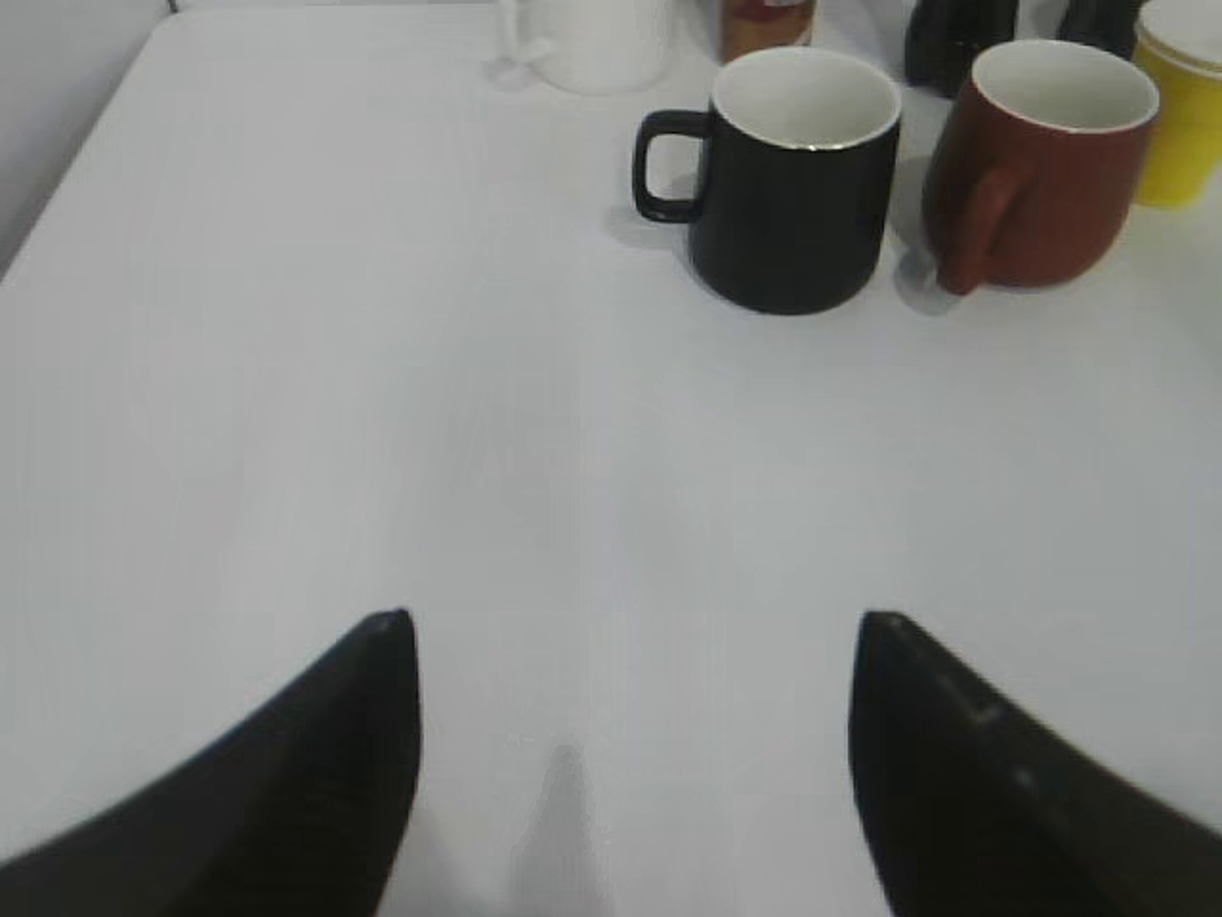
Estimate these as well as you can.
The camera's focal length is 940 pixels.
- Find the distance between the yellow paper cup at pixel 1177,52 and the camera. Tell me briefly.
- Roughly 42.8 centimeters.
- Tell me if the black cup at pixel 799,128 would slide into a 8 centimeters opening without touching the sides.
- No
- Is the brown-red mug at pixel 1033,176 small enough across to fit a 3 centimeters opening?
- No
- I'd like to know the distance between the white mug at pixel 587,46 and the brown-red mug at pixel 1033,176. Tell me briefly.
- My estimate is 26.3 centimeters.
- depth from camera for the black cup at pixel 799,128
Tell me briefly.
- It's 43.8 centimeters away.
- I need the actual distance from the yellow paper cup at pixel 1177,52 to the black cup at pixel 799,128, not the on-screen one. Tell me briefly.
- Around 17.2 centimeters.
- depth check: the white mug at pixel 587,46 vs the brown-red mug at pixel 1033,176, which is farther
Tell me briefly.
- The farther one is the white mug.
